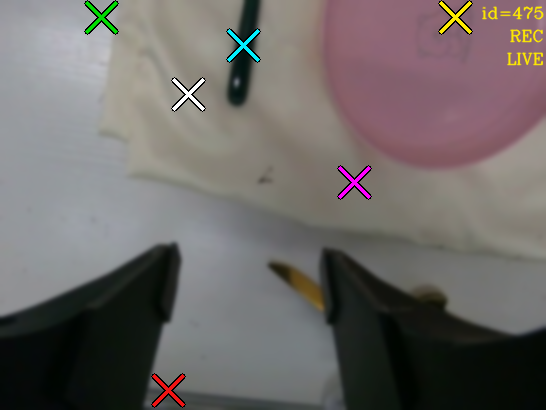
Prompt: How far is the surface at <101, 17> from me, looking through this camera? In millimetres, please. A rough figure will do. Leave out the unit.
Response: 268

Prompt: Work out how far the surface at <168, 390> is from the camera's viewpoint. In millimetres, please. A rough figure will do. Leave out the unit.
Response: 375

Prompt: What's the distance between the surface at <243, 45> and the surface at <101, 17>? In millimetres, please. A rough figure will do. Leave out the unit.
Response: 103

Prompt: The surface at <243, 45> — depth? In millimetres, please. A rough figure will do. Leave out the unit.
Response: 275

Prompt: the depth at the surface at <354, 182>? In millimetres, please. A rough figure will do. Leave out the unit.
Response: 315

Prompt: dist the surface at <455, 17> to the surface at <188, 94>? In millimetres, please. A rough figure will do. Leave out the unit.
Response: 209

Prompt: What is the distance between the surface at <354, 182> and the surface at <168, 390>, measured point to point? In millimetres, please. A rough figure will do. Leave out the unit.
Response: 276

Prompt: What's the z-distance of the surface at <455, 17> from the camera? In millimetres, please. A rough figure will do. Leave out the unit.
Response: 289

